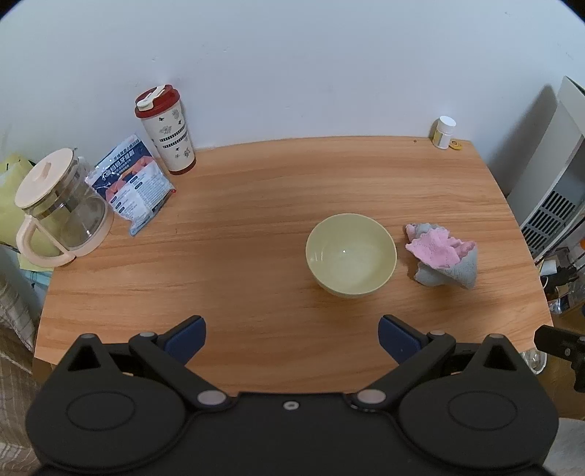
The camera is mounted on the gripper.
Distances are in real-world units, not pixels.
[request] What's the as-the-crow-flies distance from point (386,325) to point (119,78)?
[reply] approximately 59.2cm
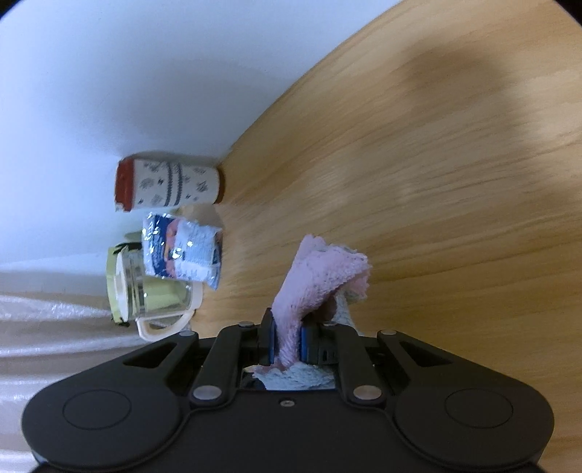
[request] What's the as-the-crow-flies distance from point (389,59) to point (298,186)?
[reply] approximately 17.4cm
